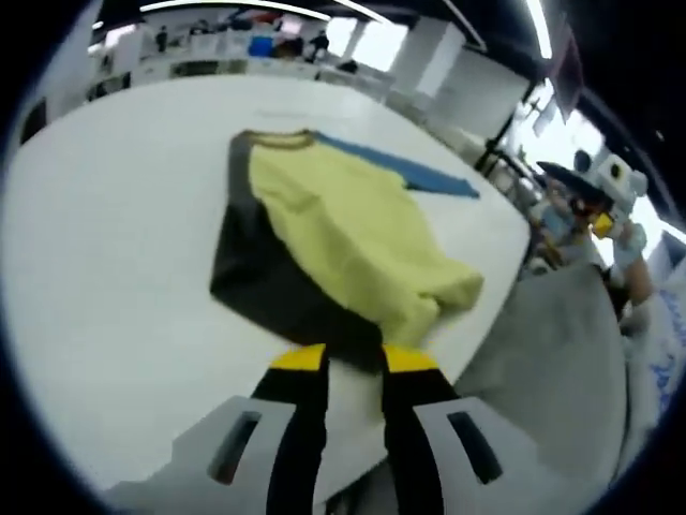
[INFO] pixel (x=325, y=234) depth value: 21.5 centimeters
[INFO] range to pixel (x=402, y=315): 15.0 centimeters
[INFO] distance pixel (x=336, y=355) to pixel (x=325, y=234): 11.0 centimeters
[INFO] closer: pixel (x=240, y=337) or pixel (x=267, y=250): pixel (x=240, y=337)
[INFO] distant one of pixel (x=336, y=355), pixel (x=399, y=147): pixel (x=399, y=147)
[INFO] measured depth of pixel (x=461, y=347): 20.9 centimeters
